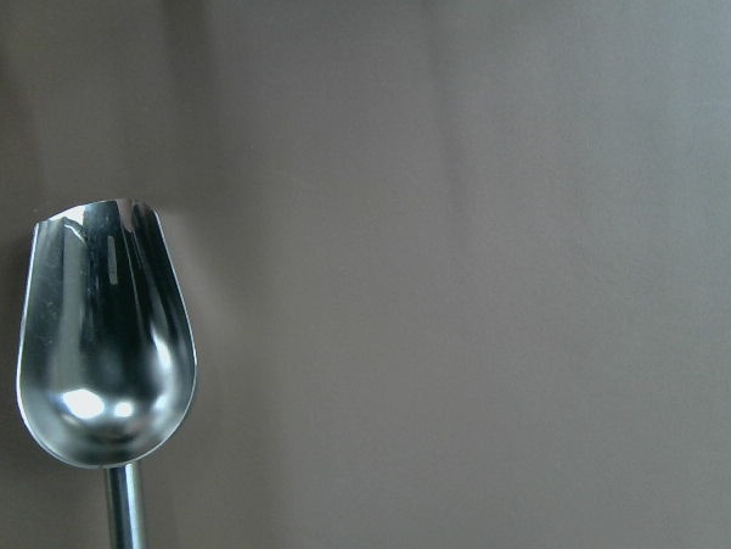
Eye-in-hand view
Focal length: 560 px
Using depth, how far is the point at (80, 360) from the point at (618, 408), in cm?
31.4

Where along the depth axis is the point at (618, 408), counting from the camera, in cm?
34.3

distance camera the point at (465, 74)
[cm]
33.0

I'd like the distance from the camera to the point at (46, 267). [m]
0.309

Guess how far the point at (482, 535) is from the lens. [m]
0.346

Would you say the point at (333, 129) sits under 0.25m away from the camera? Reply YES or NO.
NO

